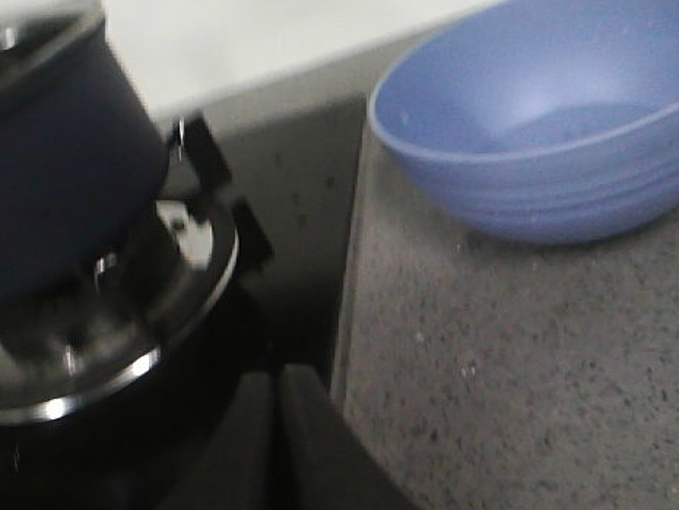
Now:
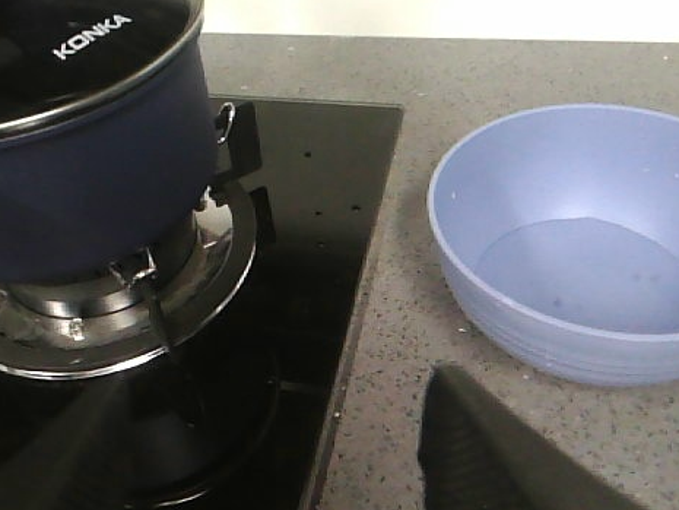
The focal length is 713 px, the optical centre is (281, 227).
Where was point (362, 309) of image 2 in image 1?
[355, 262]
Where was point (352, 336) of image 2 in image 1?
[349, 289]
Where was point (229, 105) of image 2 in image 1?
[178, 120]
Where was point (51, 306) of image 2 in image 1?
[40, 345]
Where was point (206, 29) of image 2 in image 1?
[173, 101]
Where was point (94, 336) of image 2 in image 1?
[90, 361]
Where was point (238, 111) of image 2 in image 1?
[189, 125]
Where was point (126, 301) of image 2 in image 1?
[112, 319]
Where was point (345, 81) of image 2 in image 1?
[306, 95]
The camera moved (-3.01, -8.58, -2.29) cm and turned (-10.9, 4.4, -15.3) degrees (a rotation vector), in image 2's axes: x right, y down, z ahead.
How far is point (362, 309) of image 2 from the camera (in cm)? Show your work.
In image 1: (355, 262)
Lens distortion: small
Corrected for the turn = (355, 262) rotated by (10.9, -4.4, 15.3) degrees = (307, 139)
Shift in y = 139 - 309 = -170 px
Pixels from centre = 139 - 227 = -88 px
Depth = (focal length × move down - pixels from centre × move ahead) / shift = (713 × (-8.58) - (-88) × (-2.29)) / (-170) = (-6117.54 - 201.52) / (-170) = -6319.06 / (-170) = 37.2 cm
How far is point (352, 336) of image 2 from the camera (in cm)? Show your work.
In image 1: (349, 289)
Lens distortion: small
Corrected for the turn = (349, 289) rotated by (10.9, -4.4, 15.3) degrees = (294, 163)
Shift in y = 163 - 336 = -173 px
Pixels from centre = 163 - 227 = -64 px
Depth = (focal length × move down - pixels from centre × move ahead) / shift = (713 × (-8.58) - (-64) × (-2.29)) / (-173) = (-6117.54 - 146.56) / (-173) = -6264.1 / (-173) = 36.2 cm
